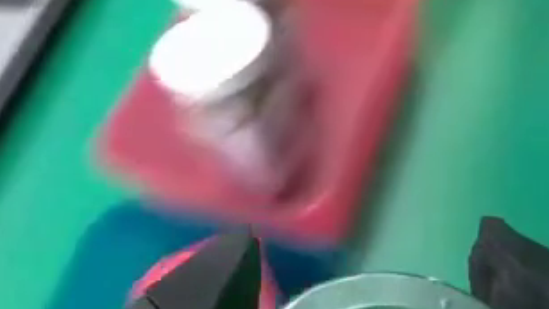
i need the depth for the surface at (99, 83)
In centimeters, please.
~45.5 cm
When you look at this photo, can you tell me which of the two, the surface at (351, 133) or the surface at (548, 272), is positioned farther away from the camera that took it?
the surface at (351, 133)
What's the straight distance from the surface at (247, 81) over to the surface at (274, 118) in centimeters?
~3.6 cm
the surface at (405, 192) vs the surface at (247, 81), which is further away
the surface at (405, 192)
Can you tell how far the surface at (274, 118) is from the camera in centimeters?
~29.7 cm
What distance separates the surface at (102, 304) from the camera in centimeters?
~30.8 cm
